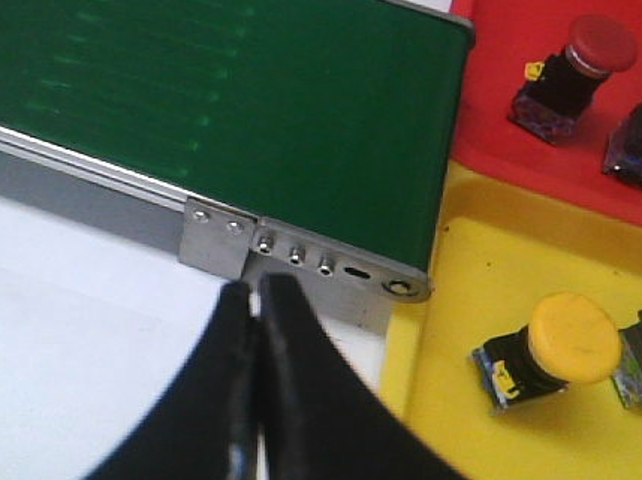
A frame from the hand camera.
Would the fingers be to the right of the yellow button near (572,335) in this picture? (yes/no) No.
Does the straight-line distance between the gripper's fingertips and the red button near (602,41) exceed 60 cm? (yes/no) No.
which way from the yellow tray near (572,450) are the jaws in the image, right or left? left
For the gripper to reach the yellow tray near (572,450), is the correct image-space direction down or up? down
